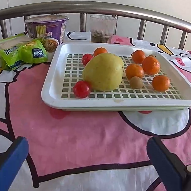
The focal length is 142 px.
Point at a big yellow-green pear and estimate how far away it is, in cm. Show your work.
Location: (103, 72)
Endpoints: (83, 69), (123, 74)
Size in the image = sqrt((123 - 83)**2 + (74 - 69)**2) = 40 px
Real size ~ 6.8 cm
Depth = focal length * real size / size in the image = 142 * 6.8 / 40 = 24.1 cm
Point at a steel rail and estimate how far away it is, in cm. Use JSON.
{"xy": [89, 7], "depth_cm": 53.2}
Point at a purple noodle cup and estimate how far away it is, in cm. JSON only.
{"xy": [46, 29], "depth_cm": 34.6}
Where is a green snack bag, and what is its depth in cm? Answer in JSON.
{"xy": [19, 51], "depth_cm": 30.6}
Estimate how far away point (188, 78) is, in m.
0.362
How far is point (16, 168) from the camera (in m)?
0.083
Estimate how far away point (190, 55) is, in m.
0.525
